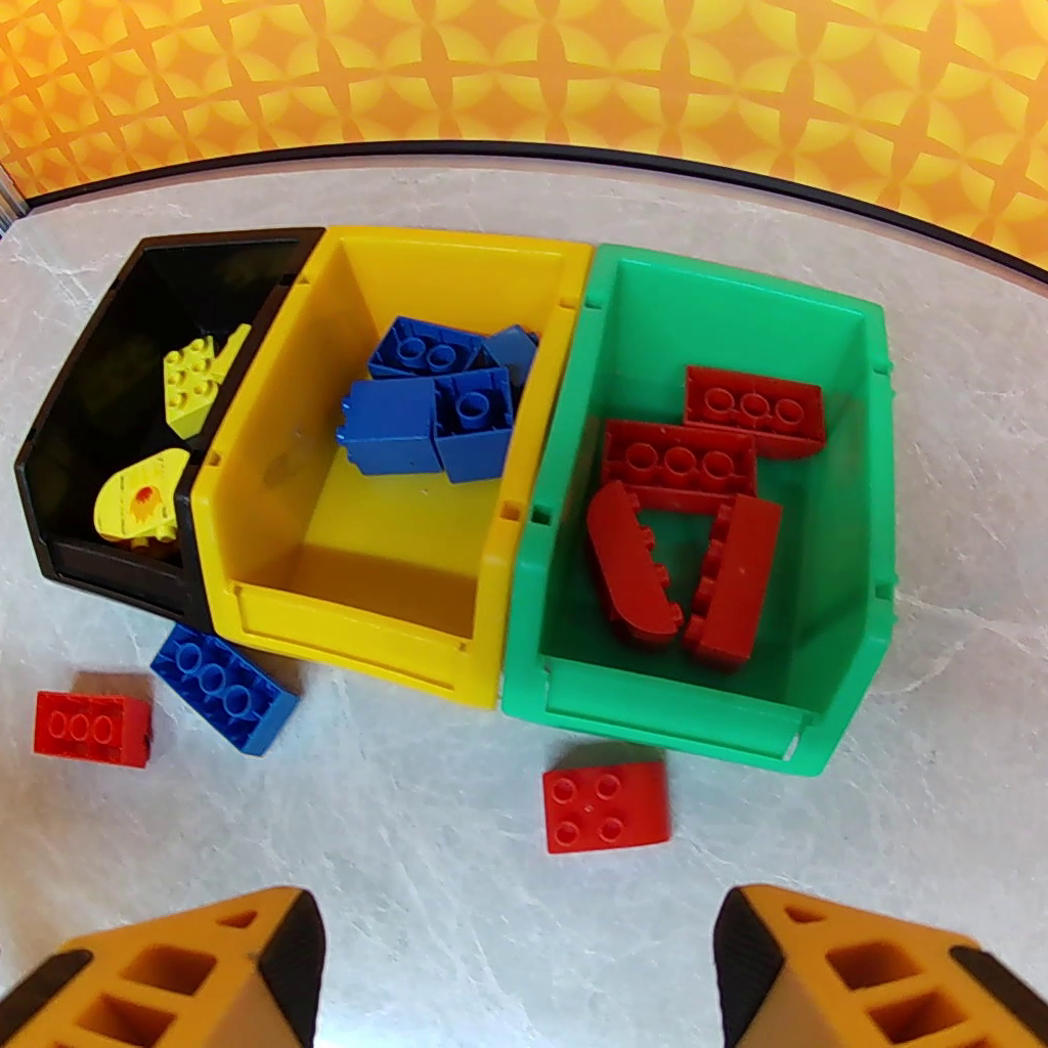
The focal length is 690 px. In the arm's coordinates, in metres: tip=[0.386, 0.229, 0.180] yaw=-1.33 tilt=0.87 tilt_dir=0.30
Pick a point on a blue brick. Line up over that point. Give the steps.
Blue brick: at (202, 667)
Where the gripper would land: (542, 857)
Error right in the image ≈ -0.143 m
Error up in the image ≈ 0.074 m
Image right, in the arm's axes = (cos(yaw), sin(yaw)) = (cos(-1.33), sin(-1.33)) = (0.238, -0.971)
Image up, in the arm's axes = (-sin(yaw), cos(yaw)) = (0.971, 0.238)
Move = error right × image right + error up × image up = -0.143 × (0.238, -0.971) + 0.074 × (0.971, 0.238) = (0.038, 0.156) m
New position = tip + move = (0.386, 0.229) + (0.038, 0.156) = (0.424, 0.385) m
Distance to move = √(0.038² + 0.156²) = 0.161 m
Lined up before moving (within 0.02 m)? 0.161 ≥ 0.02, so no
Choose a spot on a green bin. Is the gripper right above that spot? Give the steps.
Green bin: at (656, 314)
Where the gripper would land: (542, 857)
Error right in the image ≈ 0.055 m
Error up in the image ≈ 0.207 m
Image right, in the arm's axes = (cos(yaw), sin(yaw)) = (cos(-1.33), sin(-1.33)) = (0.238, -0.971)
Image up, in the arm's axes = (-sin(yaw), cos(yaw)) = (0.971, 0.238)
Move = error right × image right + error up × image up = 0.055 × (0.238, -0.971) + 0.207 × (0.971, 0.238) = (0.214, -0.004) m
New position = tip + move = (0.386, 0.229) + (0.214, -0.004) = (0.600, 0.225) m
Distance to move = √(0.214² + (-0.004)²) = 0.214 m
Lined up (within 0.02 m)? 0.214 ≥ 0.02, so no
